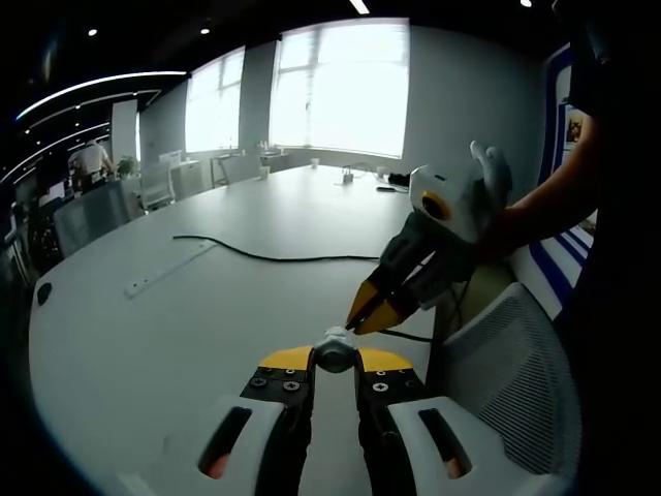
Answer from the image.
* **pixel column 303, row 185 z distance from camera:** 1.2 meters.
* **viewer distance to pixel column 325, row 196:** 1.0 meters.
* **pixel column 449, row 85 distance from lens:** 1.5 meters.
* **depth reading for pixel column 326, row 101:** 2.3 meters.
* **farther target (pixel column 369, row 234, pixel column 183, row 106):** Pixel column 183, row 106.
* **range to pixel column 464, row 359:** 0.3 meters.
